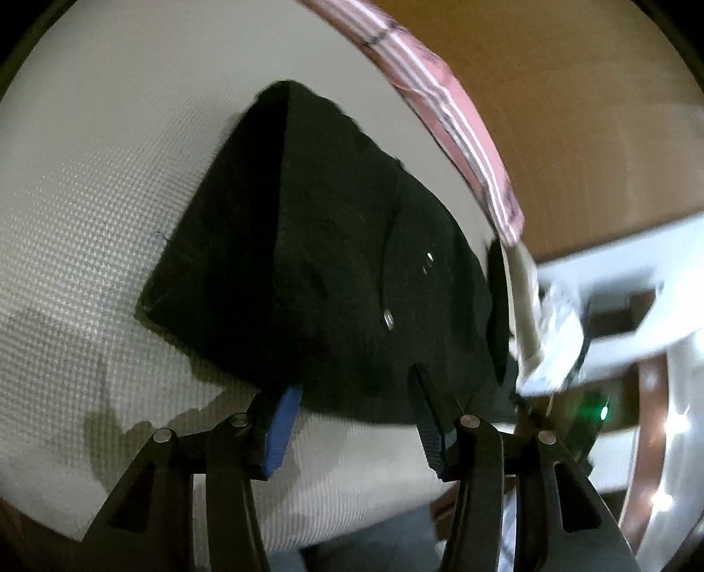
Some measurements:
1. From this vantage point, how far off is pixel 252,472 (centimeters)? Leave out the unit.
6.0
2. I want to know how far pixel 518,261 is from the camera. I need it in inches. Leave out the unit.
33.0
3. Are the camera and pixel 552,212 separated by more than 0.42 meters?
yes
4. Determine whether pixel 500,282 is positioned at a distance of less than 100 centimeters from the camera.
yes
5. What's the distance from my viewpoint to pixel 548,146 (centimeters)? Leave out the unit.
53.1
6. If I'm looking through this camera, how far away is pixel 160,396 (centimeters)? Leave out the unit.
9.5
